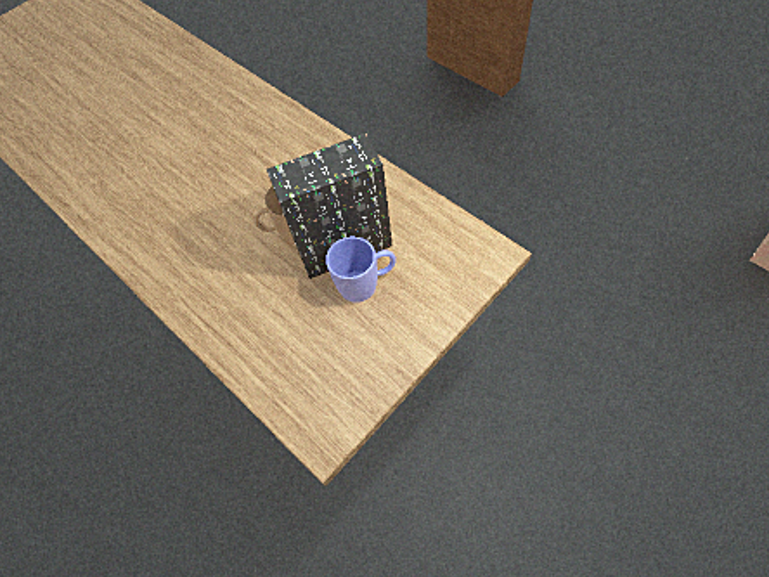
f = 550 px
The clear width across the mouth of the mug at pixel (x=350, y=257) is 0.075 meters.
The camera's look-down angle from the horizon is 61°.
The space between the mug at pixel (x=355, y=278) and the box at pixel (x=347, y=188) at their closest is 0.010 meters.
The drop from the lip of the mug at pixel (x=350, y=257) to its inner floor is 0.094 meters.
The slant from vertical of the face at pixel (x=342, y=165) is 90°.
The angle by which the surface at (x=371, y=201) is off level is 90°.
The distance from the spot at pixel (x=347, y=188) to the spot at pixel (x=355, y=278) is 0.145 meters.
